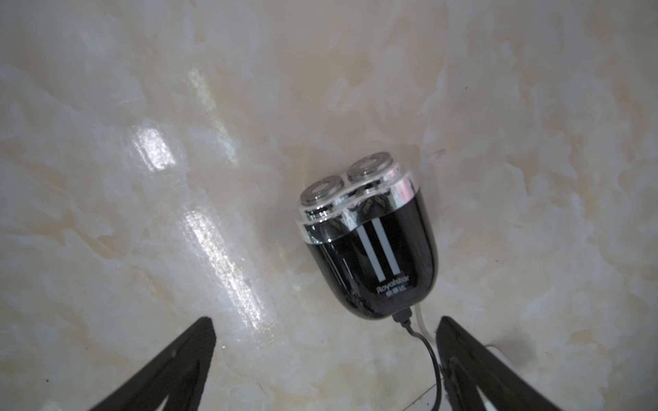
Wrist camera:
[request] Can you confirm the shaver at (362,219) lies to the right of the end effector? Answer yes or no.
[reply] Yes.
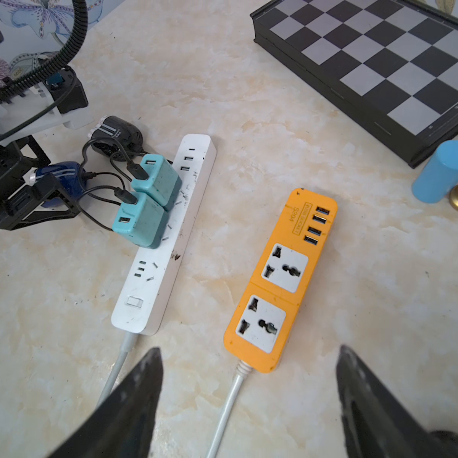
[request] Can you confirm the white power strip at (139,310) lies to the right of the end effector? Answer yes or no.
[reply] No.
